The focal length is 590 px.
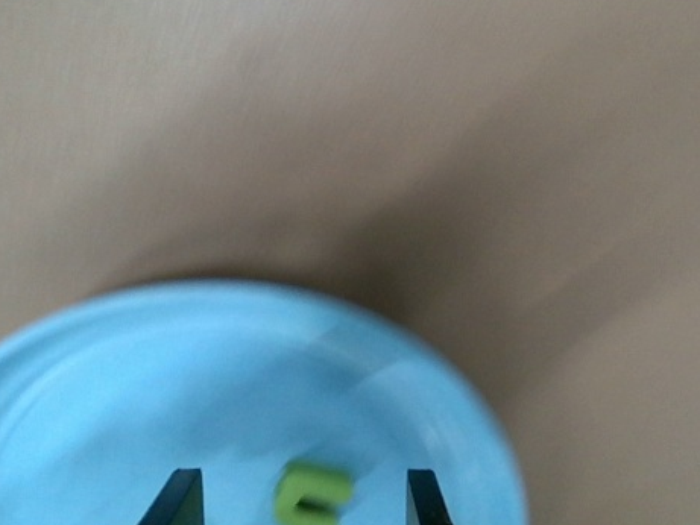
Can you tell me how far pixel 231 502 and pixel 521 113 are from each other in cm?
15.6

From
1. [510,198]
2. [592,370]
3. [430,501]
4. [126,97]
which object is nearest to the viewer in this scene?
[430,501]

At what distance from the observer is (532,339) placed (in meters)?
0.20

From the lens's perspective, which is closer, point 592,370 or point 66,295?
point 66,295

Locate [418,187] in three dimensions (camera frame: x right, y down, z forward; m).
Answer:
(0.021, -0.023, 0.181)

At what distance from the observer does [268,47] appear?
16.5 cm

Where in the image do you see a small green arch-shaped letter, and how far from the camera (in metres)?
(309,496), 0.194 metres

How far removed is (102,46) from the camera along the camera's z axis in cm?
15.9

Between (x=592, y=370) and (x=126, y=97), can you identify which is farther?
(x=592, y=370)

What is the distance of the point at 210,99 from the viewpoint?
0.547 ft

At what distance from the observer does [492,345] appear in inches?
7.83

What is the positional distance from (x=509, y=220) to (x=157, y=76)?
11.4 centimetres

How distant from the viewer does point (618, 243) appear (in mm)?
195

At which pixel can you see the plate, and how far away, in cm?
(32, 407), 17.5 cm

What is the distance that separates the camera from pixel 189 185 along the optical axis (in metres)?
0.17

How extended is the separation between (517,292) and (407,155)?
0.193 ft

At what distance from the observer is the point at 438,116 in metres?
0.18

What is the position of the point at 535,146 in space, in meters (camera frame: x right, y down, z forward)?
(0.057, -0.036, 0.183)

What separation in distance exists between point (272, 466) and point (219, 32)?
0.13m
